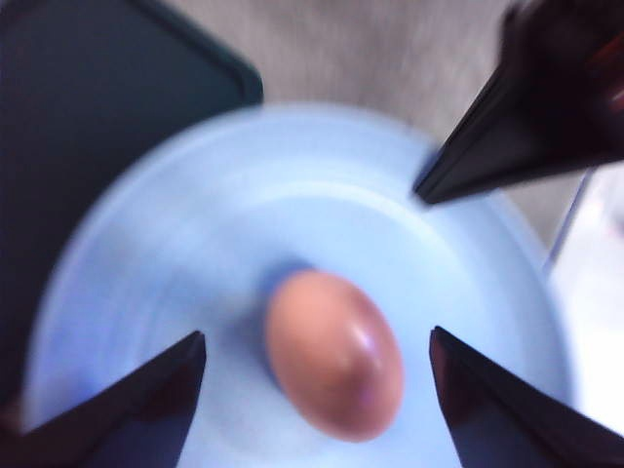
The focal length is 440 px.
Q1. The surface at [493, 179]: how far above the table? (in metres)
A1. 0.128 m

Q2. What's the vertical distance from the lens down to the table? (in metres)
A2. 0.259 m

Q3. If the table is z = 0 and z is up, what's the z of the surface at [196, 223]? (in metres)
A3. 0.054 m

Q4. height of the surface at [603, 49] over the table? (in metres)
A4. 0.178 m

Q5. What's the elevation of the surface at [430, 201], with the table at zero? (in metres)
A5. 0.102 m

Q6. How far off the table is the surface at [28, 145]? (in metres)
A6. 0.000 m

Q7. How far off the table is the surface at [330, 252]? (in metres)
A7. 0.052 m

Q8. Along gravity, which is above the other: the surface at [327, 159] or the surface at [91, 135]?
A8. the surface at [327, 159]

